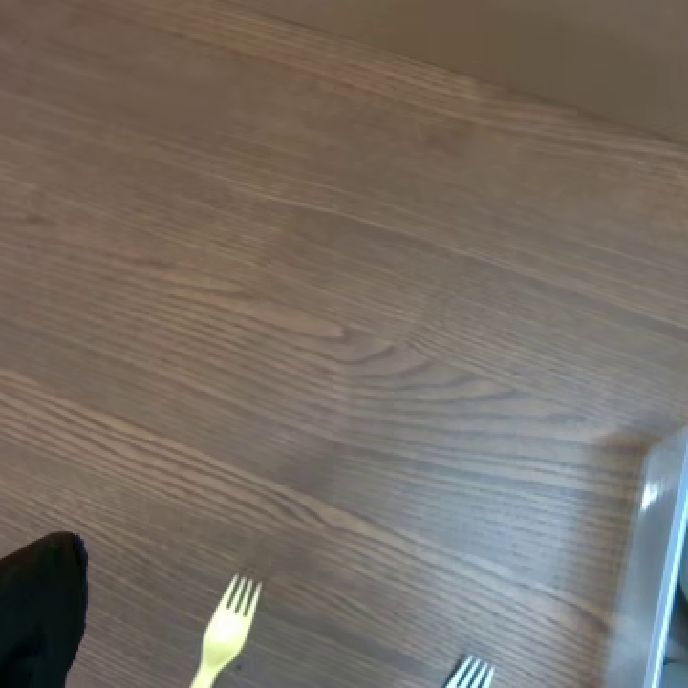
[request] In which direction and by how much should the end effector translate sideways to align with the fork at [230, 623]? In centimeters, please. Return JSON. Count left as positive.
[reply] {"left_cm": 10.7}
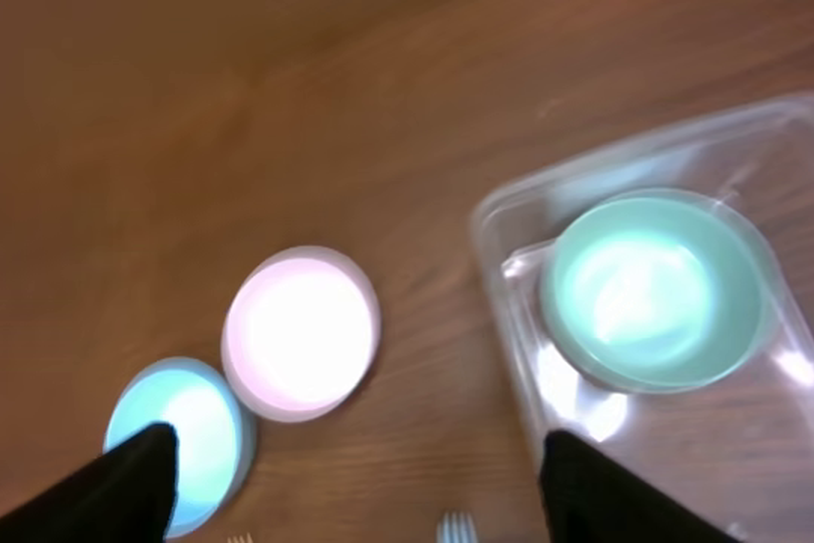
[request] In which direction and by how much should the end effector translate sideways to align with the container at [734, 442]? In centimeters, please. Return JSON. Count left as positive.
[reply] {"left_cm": -23.1}
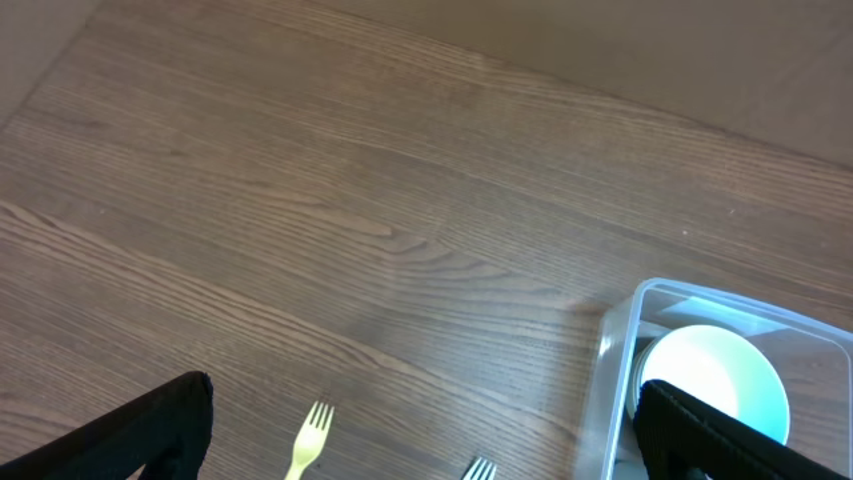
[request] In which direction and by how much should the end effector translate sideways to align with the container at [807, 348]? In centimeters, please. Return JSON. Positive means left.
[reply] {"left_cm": -32.2}
